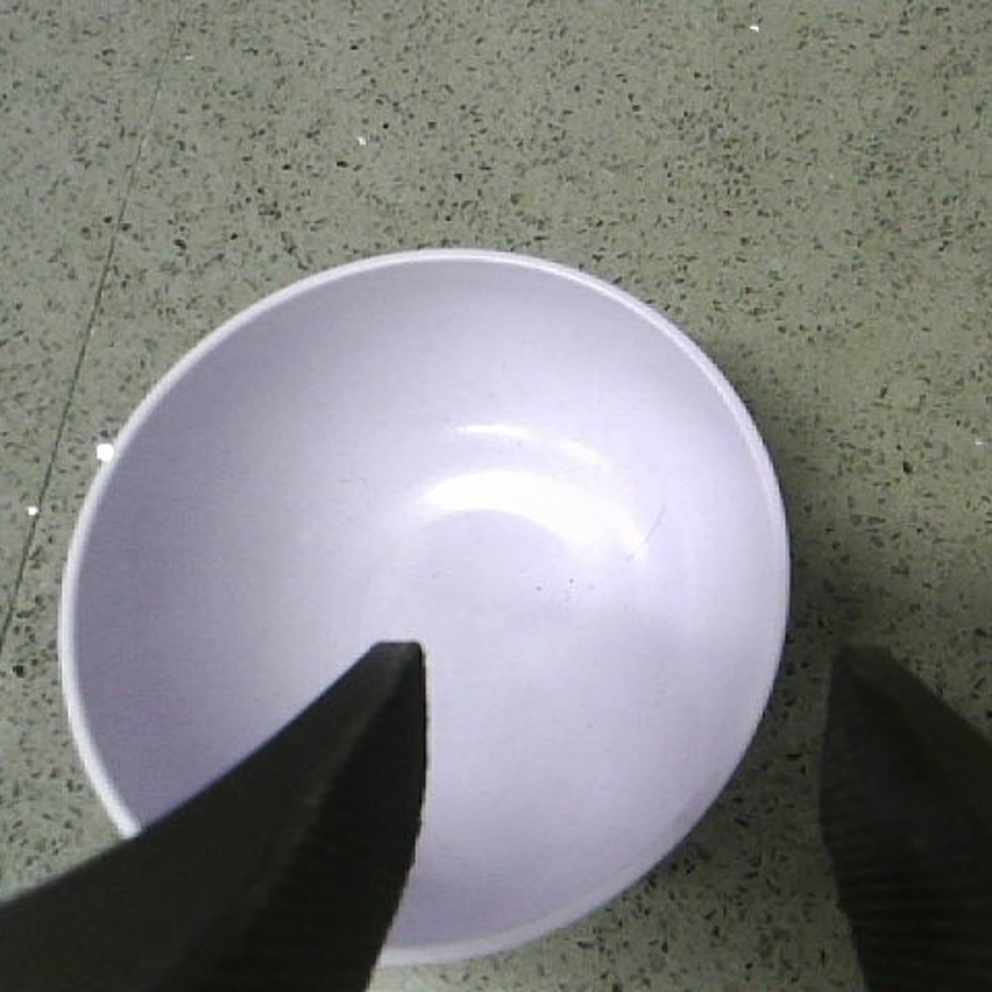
[request] how far from the bowl at pixel (461, 453) are the gripper tips right now
Give it in centimeters.
[reply] 12.9 cm
